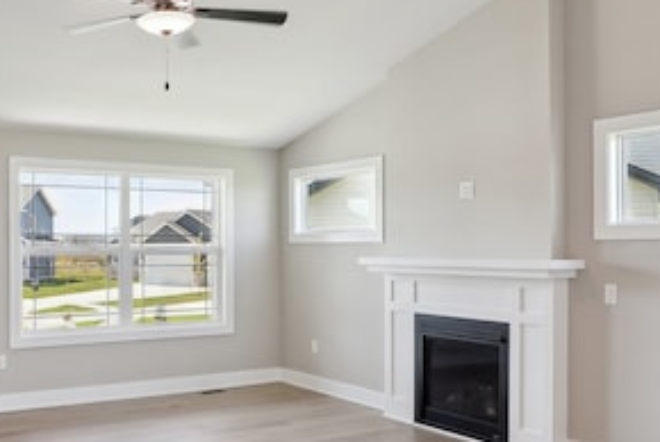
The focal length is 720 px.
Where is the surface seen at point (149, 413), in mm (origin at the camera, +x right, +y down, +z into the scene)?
(-1489, 1587, 5642)

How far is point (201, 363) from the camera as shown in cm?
678

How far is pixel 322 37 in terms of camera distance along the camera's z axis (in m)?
5.22

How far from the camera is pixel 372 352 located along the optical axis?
20.7ft

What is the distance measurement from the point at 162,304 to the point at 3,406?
1788 mm

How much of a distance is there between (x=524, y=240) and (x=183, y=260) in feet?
10.6

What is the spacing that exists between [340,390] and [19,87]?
3.82 metres

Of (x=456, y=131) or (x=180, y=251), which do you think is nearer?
(x=456, y=131)

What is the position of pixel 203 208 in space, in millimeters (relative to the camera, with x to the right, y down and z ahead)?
(-1272, -124, 7043)

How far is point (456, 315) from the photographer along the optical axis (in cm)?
539

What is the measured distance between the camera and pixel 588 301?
4.85 metres

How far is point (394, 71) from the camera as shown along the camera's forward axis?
19.7 ft

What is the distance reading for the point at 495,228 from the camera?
5.20 meters

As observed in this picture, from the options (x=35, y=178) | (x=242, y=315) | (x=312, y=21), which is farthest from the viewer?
(x=242, y=315)

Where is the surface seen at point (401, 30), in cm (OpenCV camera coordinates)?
(46, -134, 543)

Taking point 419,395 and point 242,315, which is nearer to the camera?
point 419,395

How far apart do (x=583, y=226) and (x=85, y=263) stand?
398 centimetres

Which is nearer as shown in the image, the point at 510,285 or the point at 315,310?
the point at 510,285

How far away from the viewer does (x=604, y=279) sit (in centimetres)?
478

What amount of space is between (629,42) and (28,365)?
4.91 m

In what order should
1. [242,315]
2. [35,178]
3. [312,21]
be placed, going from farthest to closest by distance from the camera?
1. [242,315]
2. [35,178]
3. [312,21]

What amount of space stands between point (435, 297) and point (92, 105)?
3047 mm

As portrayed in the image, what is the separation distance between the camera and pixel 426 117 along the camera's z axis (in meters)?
5.73
